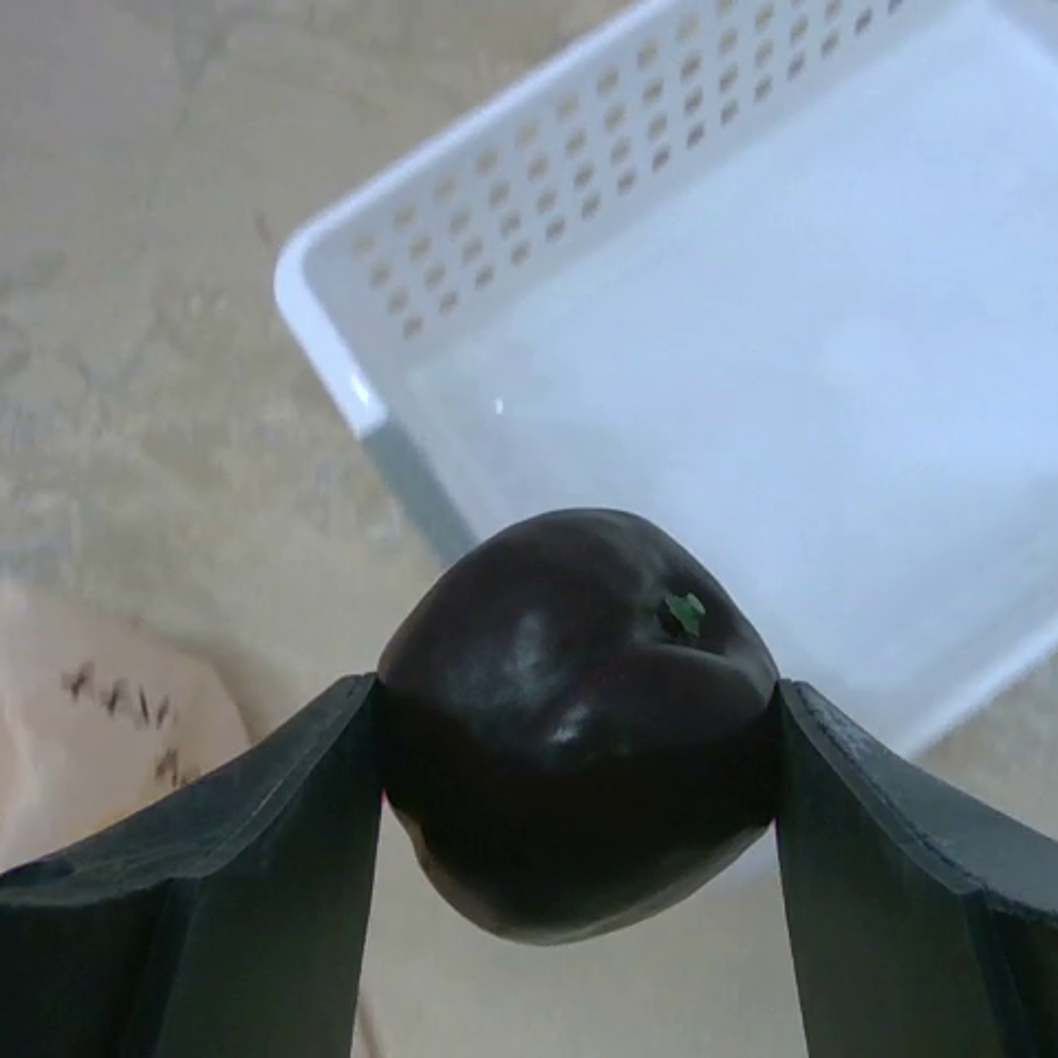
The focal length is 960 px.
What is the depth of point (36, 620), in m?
0.26
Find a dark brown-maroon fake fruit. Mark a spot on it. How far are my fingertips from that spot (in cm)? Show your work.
Where the fingertips would meet: at (585, 712), depth ≈ 14.8 cm
Dark brown-maroon fake fruit: at (576, 666), depth ≈ 12.0 cm
Forward = object depth − fingertip depth = 12.0 − 14.8 = -2.8 cm
Right of the fingertips ≈ -0.1 cm
Down from the fingertips ≈ -1.1 cm
Total distance = √(forward² + right² + down²) = √((-2.8)² + (-0.1)² + (-1.1)²) = 3.0 cm
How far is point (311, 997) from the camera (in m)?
0.09
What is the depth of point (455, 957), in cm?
29.3
